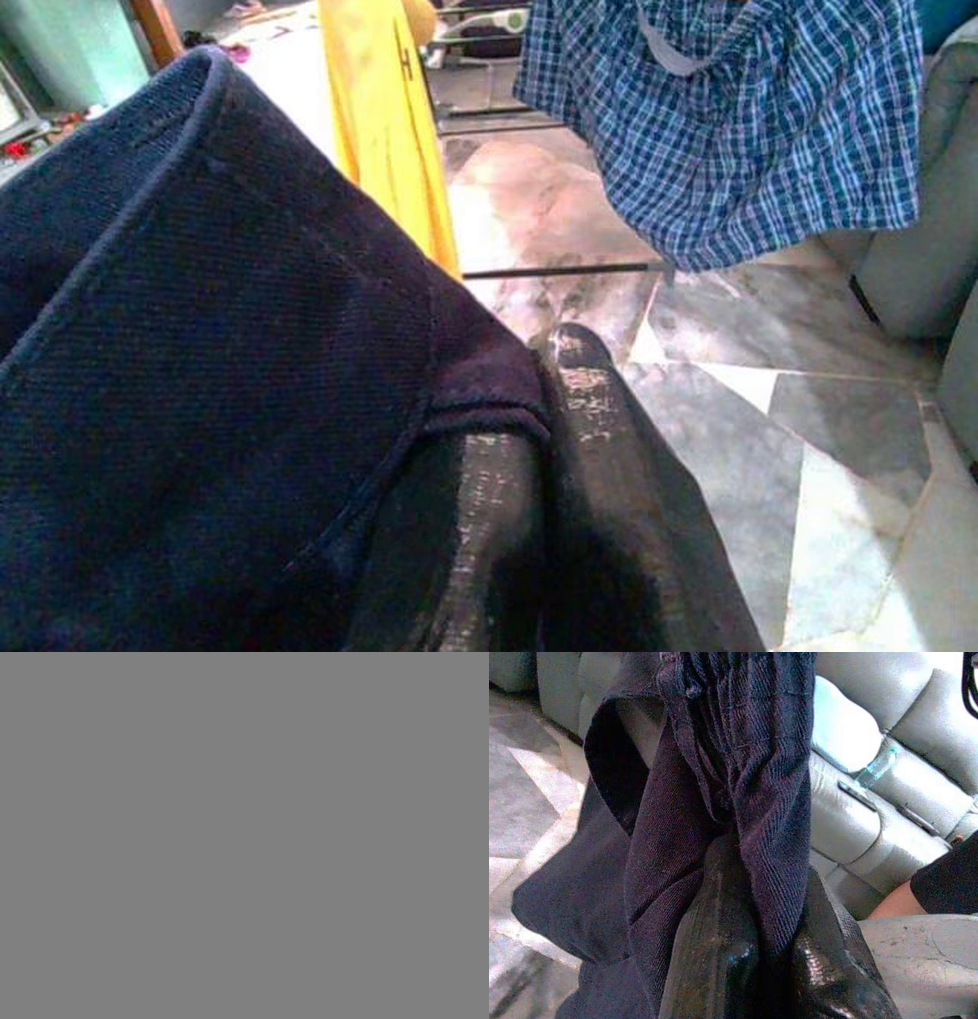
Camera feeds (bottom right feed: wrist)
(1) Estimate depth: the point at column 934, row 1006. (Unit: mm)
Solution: 225 mm
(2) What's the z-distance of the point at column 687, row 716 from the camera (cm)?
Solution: 8.3 cm
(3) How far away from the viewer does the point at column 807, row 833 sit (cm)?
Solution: 6.5 cm
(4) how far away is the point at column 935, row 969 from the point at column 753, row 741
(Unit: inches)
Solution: 9.9 in
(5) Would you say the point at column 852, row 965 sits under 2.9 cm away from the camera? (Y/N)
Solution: N
